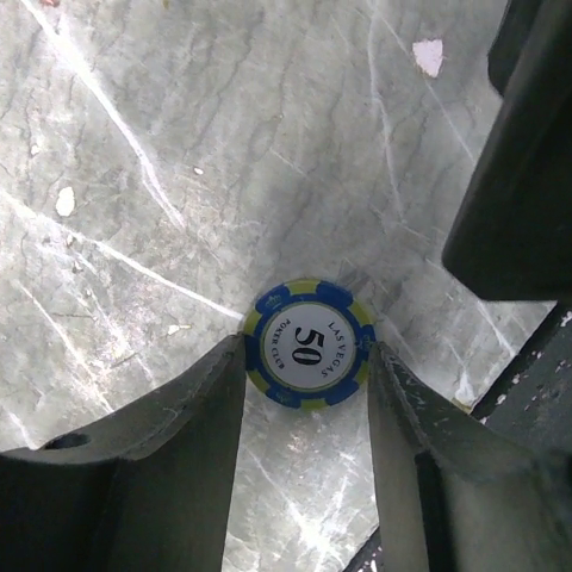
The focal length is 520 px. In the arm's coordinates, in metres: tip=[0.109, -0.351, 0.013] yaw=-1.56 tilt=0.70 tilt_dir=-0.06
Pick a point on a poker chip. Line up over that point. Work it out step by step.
Poker chip: pixel (310, 330)
Going straight down, the gripper lands at: (307, 348)
Gap right in the image ≈ 0.001 m
Gap up in the image ≈ 0.005 m
Image right, in the arm's axes = (cos(yaw), sin(yaw)) = (cos(-1.56), sin(-1.56)) = (0.011, -1.000)
Image up, in the arm's axes = (-sin(yaw), cos(yaw)) = (1.000, 0.011)
Move = gap right × image right + gap up × image up = 0.001 × (0.011, -1.000) + 0.005 × (1.000, 0.011) = (0.005, -0.001) m
Target = tip + move = (0.109, -0.351) + (0.005, -0.001) = (0.114, -0.352) m
Length of the move = √(0.005² + (-0.001)²) = 0.005 m
Lined up to begin with (within 0.02 m)? 0.005 < 0.02, so yes
